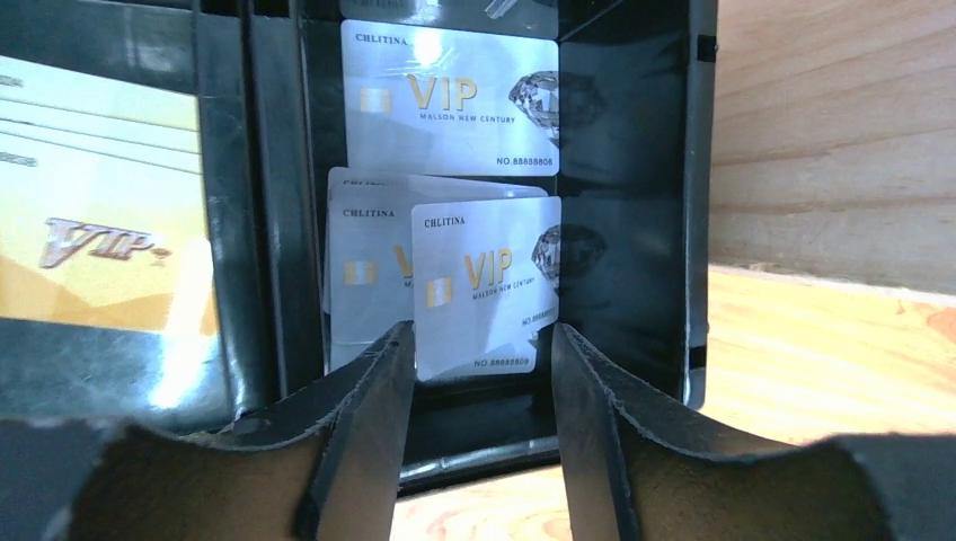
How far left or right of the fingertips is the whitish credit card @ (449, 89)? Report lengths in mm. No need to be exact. left: 13 millimeters
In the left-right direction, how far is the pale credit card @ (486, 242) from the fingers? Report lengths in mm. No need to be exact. right: 1 millimeter
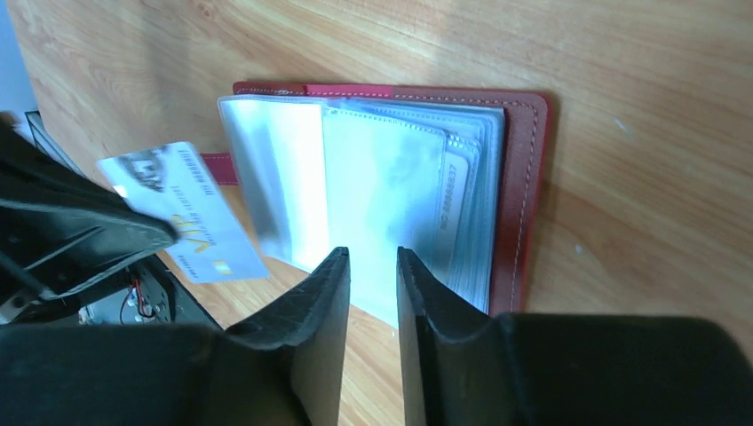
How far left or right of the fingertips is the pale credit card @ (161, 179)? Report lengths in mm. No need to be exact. left: 97 millimeters
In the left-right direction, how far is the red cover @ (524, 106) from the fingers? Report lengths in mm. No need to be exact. right: 52 millimeters
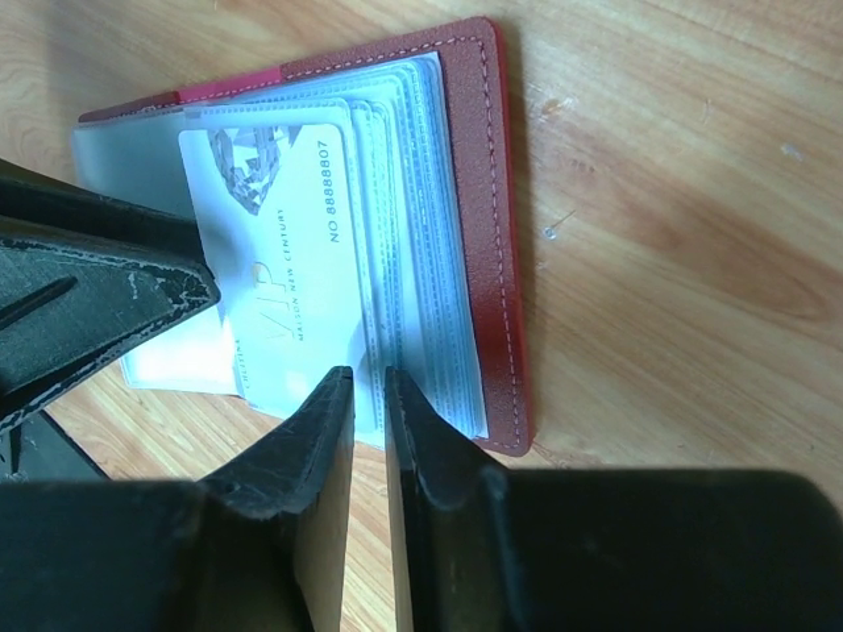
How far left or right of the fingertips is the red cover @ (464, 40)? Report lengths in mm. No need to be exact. right: 25 millimeters
